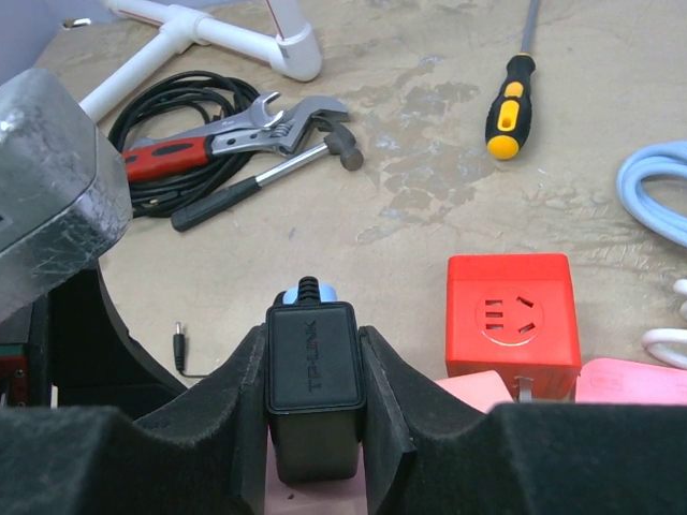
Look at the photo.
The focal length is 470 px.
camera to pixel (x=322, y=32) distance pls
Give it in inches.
Approximately 19.1 inches
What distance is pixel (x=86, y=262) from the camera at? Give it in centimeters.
Approximately 7.4 centimeters
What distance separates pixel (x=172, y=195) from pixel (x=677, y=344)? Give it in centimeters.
Approximately 36.5 centimeters
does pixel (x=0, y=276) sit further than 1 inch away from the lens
Yes
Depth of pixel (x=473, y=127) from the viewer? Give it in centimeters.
Approximately 36.9 centimeters
